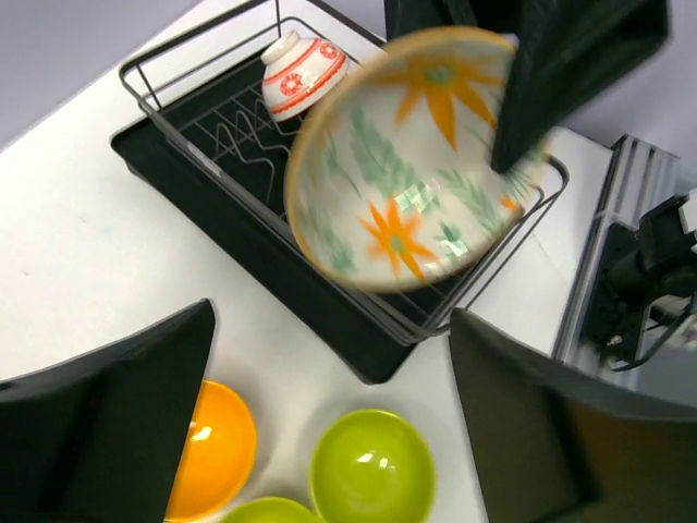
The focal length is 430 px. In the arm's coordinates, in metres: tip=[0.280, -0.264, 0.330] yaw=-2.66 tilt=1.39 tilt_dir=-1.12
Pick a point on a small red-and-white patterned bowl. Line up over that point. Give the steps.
Small red-and-white patterned bowl: pixel (303, 74)
Going straight down, the gripper lands at: (303, 434)
Offset right in the image: about -0.024 m
Offset up in the image: about 0.333 m
Image right, in the arm's axes = (cos(yaw), sin(yaw)) = (cos(-2.66), sin(-2.66)) = (-0.886, -0.463)
Image up, in the arm's axes = (-sin(yaw), cos(yaw)) = (0.463, -0.886)
Move = offset right * image right + offset up * image up = -0.024 * (-0.886, -0.463) + 0.333 * (0.463, -0.886) = (0.175, -0.284) m
Target = tip + move = (0.280, -0.264) + (0.175, -0.284) = (0.455, -0.548) m
Distance to move = sqrt(0.175^2 + (-0.284)^2) = 0.334 m
Lined up to begin with (within 0.02 m)? 0.334 >= 0.02, so no
